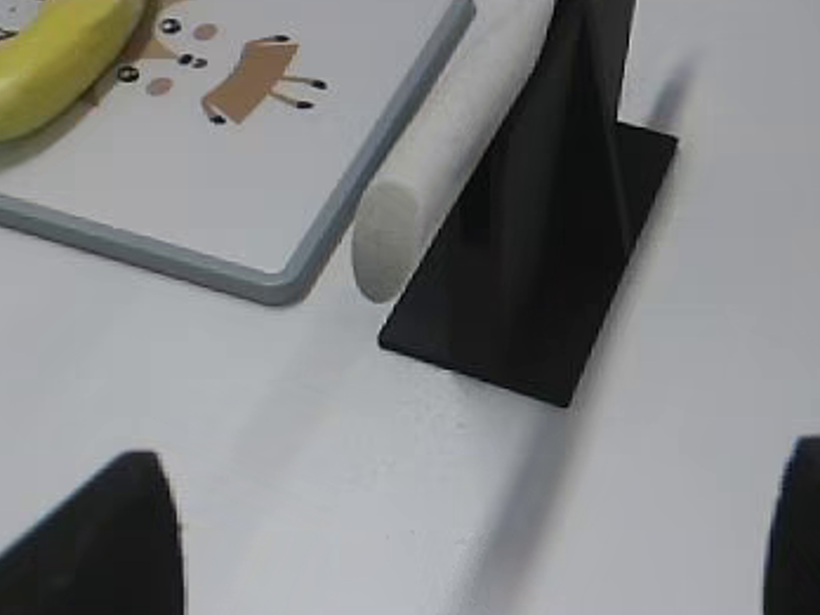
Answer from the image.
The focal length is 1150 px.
The lateral offset of the white knife handle near (408,199) from the gripper fingertips is 0.015 m left.
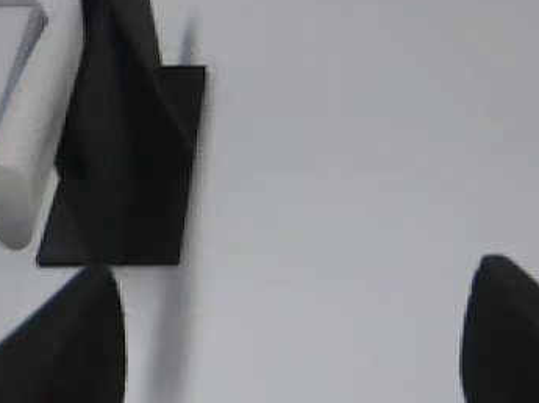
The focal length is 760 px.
The lateral offset of the white knife handle near (27,141) from the gripper fingertips is 0.097 m left.
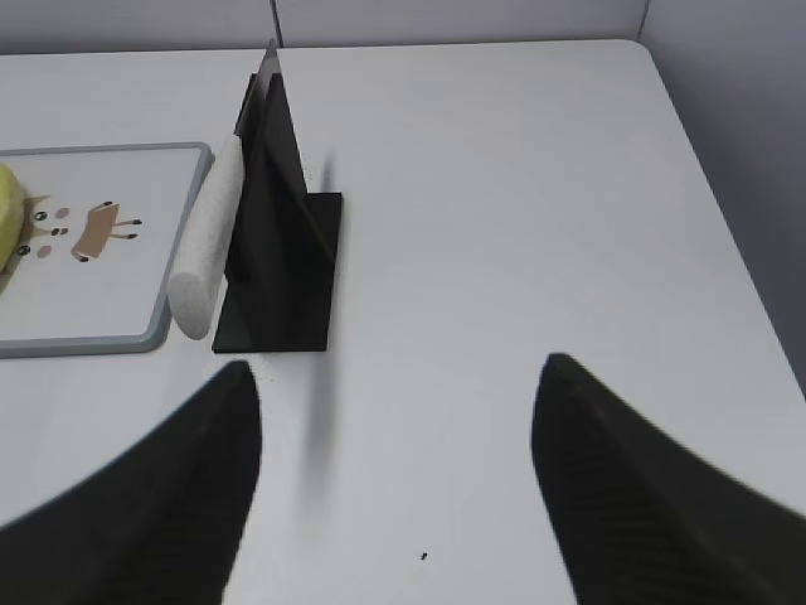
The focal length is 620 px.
The lateral offset of the board near (85,276) from the gripper fingertips is 0.229 m left.
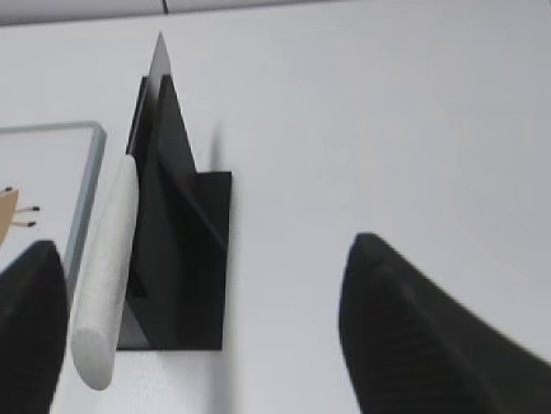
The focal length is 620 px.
The lateral offset of the black stand near (176,285) from the gripper fingertips is 0.016 m left.
